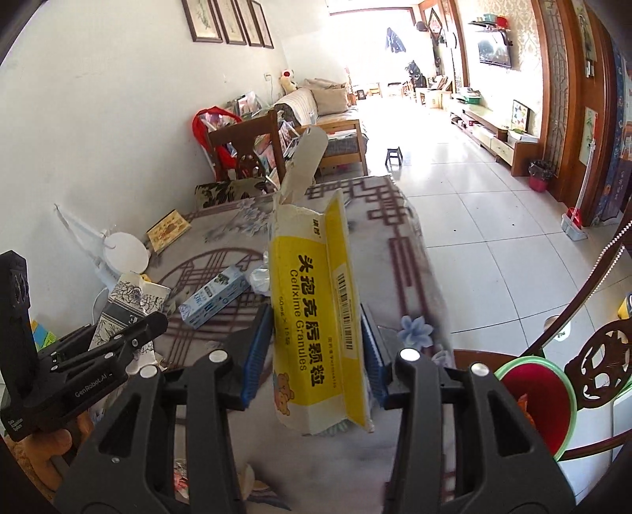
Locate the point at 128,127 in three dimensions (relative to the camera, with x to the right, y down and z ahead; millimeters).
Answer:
(-746, -482, 675)

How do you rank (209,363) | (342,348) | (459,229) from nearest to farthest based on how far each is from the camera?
1. (209,363)
2. (342,348)
3. (459,229)

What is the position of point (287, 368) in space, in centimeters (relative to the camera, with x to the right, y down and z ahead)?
(-1.2, 5.5, 10.2)

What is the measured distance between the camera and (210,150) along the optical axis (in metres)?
1.119

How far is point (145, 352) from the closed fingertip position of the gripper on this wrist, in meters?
0.151

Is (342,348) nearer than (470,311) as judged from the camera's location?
Yes

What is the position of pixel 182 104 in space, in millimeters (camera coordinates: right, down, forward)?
(-697, -759, 989)

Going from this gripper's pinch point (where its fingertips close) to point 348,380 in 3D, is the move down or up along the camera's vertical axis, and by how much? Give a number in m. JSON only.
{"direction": "down", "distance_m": 0.023}

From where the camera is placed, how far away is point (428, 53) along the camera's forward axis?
319.9cm

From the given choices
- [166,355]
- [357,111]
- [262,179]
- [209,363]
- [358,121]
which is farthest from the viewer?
[357,111]

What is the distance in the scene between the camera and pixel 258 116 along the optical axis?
5.185 feet

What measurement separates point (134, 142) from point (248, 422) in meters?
1.028

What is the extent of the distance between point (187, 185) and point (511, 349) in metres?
1.779

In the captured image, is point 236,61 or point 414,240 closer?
point 414,240

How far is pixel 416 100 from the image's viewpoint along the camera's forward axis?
3851 mm

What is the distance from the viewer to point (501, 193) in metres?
1.615

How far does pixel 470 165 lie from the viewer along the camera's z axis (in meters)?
2.041

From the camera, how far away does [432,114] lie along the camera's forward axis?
136.50 inches

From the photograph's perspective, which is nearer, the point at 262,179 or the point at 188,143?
the point at 262,179

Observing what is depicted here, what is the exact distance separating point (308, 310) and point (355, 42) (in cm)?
530.1

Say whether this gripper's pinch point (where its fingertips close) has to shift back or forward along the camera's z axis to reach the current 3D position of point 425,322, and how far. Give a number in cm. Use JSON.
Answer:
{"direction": "forward", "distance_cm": 20.0}

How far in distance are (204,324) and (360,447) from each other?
0.355 m

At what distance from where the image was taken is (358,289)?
409 mm

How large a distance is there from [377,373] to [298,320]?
44 mm

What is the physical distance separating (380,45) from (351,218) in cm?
506.7

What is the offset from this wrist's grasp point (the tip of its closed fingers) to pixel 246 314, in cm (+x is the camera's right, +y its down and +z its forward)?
(-12.6, 8.7, 29.8)

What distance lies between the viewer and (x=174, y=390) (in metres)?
0.061
